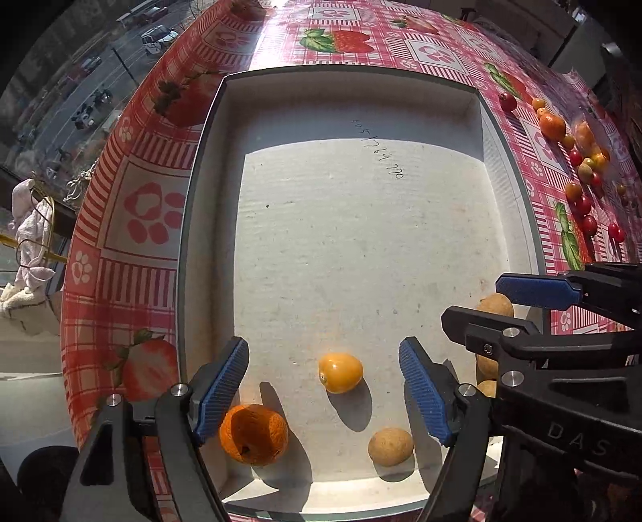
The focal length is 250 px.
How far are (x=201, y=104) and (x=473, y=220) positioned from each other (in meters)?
0.240

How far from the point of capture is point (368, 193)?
0.490 feet

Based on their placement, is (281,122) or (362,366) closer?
(362,366)

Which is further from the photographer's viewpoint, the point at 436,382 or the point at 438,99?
the point at 438,99

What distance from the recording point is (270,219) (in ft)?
0.480

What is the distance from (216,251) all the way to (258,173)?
59 millimetres

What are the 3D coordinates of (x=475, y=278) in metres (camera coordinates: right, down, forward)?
(0.099, 0.003, 0.141)

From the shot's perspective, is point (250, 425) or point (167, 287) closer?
point (250, 425)

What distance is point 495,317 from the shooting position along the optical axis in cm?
8.7

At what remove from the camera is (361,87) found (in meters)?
0.153

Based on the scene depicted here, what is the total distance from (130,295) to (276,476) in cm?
14.8

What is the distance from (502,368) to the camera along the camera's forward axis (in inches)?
2.36

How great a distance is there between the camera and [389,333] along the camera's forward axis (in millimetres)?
135

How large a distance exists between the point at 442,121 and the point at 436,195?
8.1cm

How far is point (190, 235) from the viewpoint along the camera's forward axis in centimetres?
11.5

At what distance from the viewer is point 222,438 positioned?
99 millimetres

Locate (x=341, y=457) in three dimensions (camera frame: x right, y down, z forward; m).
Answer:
(0.011, 0.112, 0.122)

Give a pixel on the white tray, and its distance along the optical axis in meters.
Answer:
(208, 169), 0.130 meters

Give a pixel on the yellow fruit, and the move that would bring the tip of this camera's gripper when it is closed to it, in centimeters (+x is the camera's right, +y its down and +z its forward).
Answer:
(340,372), offset (0.9, 1.4, -1.4)
